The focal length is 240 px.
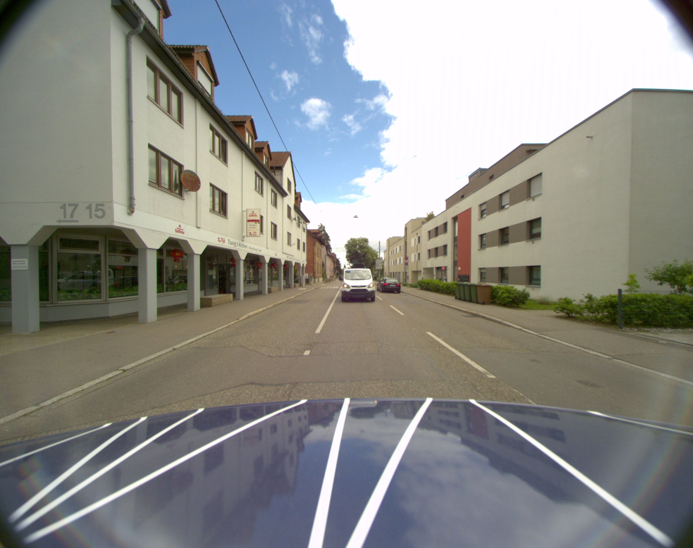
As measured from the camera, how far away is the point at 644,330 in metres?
7.10

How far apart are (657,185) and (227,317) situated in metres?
18.8

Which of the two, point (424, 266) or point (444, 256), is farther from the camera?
point (424, 266)

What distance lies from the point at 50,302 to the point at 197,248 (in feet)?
15.4

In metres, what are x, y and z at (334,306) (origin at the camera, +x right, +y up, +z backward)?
(-0.70, -1.59, -13.02)

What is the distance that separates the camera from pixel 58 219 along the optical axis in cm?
665

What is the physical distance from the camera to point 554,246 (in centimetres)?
1421

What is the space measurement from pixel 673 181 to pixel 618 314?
8.77m

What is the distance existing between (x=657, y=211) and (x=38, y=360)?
20.8 m

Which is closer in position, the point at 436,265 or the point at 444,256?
the point at 444,256

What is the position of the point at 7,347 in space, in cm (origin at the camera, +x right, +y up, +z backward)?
(-837, -173, -598)

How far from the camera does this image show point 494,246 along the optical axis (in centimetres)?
2013

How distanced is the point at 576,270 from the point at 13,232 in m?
22.1

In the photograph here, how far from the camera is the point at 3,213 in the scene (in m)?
6.64

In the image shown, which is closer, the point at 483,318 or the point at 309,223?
the point at 483,318

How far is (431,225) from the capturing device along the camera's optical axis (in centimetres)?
3510

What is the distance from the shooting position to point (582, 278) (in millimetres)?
12496

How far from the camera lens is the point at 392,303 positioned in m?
14.8

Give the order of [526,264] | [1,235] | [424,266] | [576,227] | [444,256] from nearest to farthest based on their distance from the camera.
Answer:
[1,235] < [576,227] < [526,264] < [444,256] < [424,266]

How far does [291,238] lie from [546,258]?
70.7 feet

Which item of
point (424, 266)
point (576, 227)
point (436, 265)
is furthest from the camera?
point (424, 266)

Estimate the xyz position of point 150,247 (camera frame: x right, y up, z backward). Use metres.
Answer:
(-6.46, 0.97, -7.99)

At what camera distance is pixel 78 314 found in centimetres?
849
